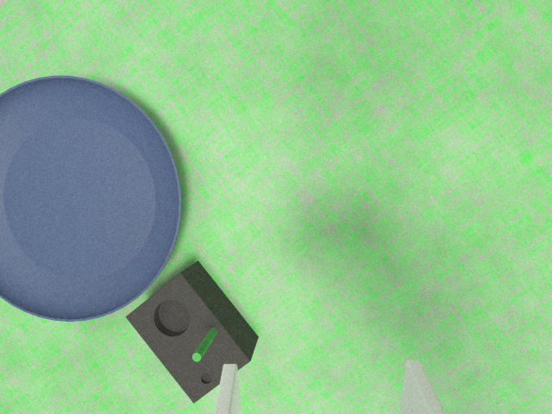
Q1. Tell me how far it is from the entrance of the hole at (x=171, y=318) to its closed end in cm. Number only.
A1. 0.9

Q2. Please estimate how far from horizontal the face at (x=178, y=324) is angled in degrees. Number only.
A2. 0

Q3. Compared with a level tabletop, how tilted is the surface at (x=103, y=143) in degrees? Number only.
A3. 0

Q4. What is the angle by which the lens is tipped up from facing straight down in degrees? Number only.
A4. 6

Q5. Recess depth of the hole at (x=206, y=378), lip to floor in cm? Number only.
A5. 0.4

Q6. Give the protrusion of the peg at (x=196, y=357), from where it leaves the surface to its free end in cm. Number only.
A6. 4.2

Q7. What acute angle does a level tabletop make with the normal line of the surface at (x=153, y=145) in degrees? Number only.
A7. 63

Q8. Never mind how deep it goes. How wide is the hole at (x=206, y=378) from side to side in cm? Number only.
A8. 0.9

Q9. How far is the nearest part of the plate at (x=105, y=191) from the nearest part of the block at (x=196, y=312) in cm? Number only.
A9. 0.7

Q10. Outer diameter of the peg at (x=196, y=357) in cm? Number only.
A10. 0.6

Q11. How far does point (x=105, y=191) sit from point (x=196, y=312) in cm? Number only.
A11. 14.2

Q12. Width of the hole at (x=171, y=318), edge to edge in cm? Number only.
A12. 3.0

